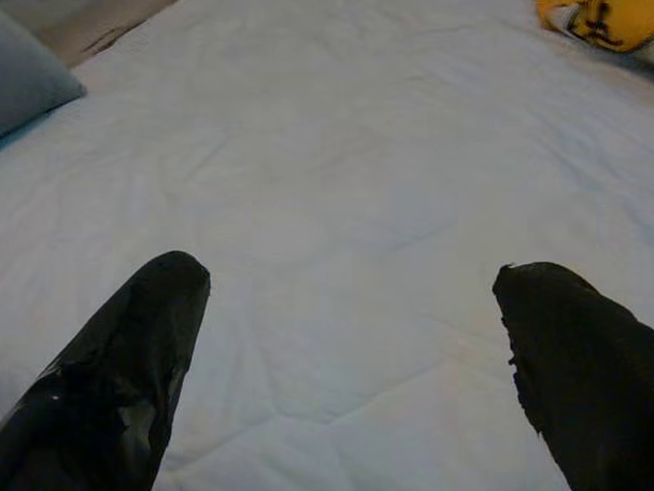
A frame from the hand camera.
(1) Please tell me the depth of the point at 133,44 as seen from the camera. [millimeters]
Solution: Roughly 776 millimeters.
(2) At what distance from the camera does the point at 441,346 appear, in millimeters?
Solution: Roughly 270 millimeters.
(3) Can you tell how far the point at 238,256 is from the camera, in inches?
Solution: Roughly 13.7 inches.
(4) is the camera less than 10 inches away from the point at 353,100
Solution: No.
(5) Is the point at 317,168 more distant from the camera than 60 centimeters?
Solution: No.
